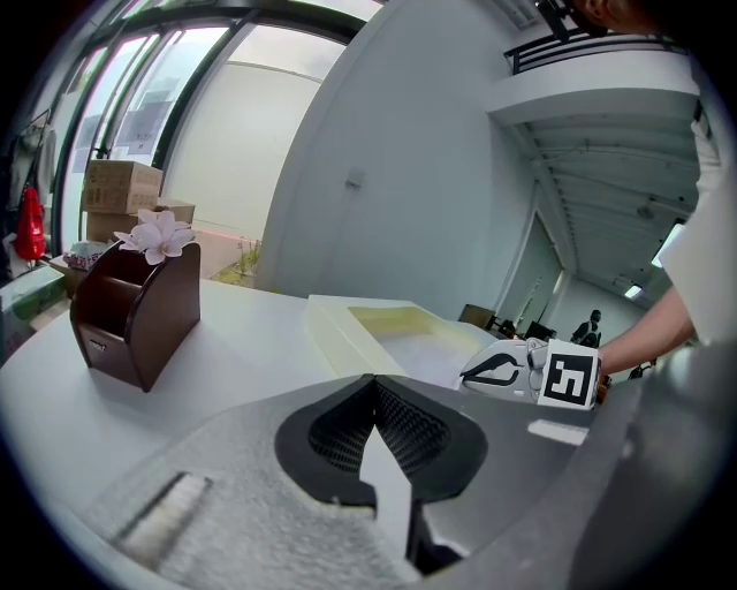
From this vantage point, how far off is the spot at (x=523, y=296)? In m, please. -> 2.45 m.
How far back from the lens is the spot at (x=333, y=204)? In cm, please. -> 84 cm.
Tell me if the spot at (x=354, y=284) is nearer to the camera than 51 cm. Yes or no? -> No.
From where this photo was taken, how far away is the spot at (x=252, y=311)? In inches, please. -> 12 in.
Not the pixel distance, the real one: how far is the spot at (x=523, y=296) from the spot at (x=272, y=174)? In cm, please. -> 373 cm.
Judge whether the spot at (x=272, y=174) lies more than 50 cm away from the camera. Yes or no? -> Yes.
